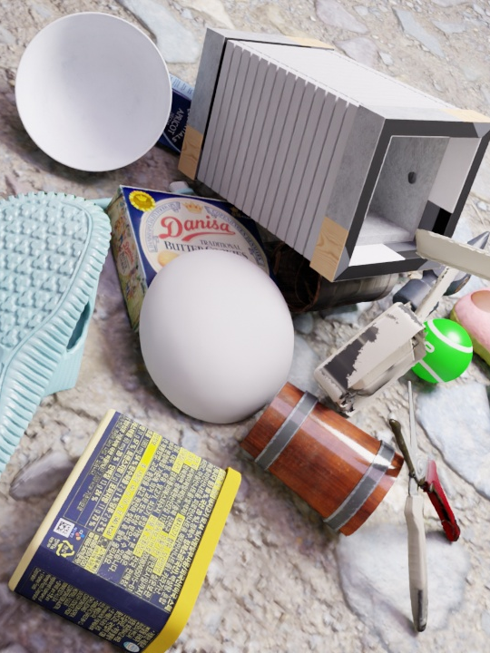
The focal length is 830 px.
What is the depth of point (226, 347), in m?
0.670
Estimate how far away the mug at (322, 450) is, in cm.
68.9
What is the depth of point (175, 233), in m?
0.749
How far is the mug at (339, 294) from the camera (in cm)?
84.4
